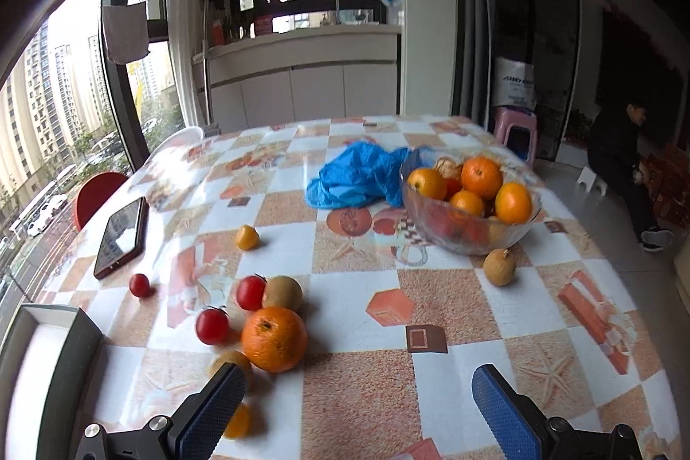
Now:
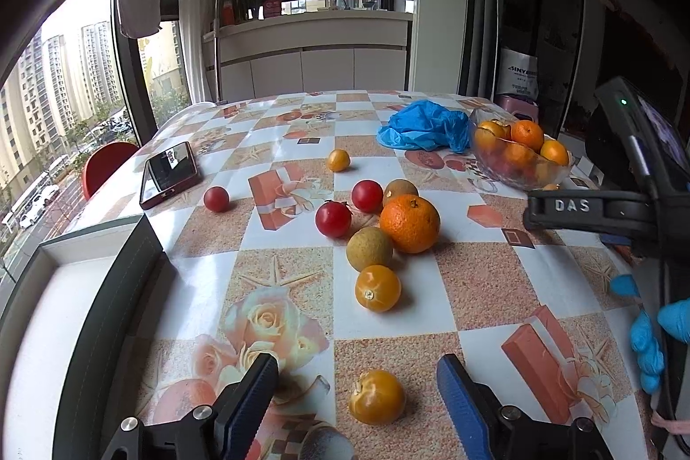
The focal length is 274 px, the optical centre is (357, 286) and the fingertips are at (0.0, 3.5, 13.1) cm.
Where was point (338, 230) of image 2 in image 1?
[213, 339]
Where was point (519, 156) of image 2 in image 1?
[456, 216]
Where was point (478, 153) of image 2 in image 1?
[408, 211]
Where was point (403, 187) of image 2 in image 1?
[278, 289]
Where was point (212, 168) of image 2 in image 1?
[151, 238]
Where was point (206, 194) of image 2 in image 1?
[131, 281]
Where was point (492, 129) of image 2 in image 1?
[424, 181]
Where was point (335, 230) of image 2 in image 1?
[210, 339]
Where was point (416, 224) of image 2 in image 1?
[264, 352]
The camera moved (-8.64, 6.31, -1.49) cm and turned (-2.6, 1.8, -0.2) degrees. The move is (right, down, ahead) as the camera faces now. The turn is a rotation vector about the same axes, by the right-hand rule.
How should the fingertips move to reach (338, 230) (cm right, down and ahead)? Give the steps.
Same point in image 1: (213, 339)
Lens distortion: too large to triangulate
Estimated depth ≈ 17.0 cm
Right of the camera = (x - centre x) · depth / focal length = (338 - 357) · 17.0 / 274 = -1.2 cm
Down from the camera = (y - centre y) · depth / focal length = (230 - 286) · 17.0 / 274 = -3.5 cm
Offset = (right, down, depth) - fingertips = (-1.2, -3.5, 17.0) - (0.0, 3.5, 13.1) = (-1.2, -7.0, 3.9) cm
Between the fingers? no
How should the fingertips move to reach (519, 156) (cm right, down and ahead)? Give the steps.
Same point in image 1: (456, 216)
Lens distortion: too large to triangulate
Estimated depth ≈ 19.6 cm
Right of the camera ≈ 14.7 cm
Down from the camera ≈ -11.8 cm
Offset = (right, down, depth) - fingertips = (14.7, -11.8, 19.6) - (0.0, 3.5, 13.1) = (14.7, -15.3, 6.5) cm
Between the fingers? no
